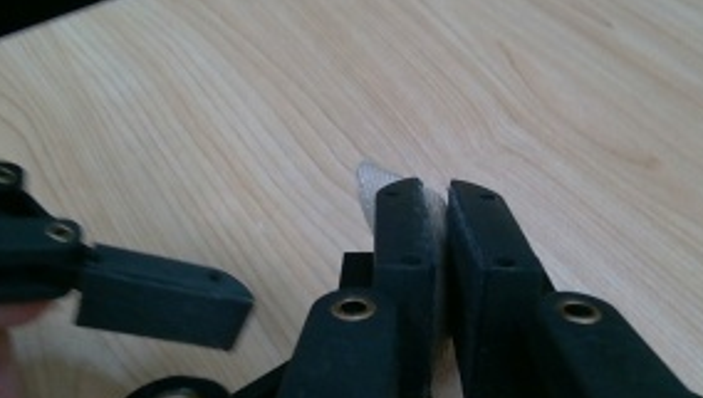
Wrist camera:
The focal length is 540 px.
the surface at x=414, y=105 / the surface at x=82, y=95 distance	15.7cm
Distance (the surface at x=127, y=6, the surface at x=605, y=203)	26.7cm
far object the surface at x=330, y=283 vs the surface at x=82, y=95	the surface at x=82, y=95
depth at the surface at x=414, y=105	24.7cm
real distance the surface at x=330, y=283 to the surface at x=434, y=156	7.3cm
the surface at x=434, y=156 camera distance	22.8cm
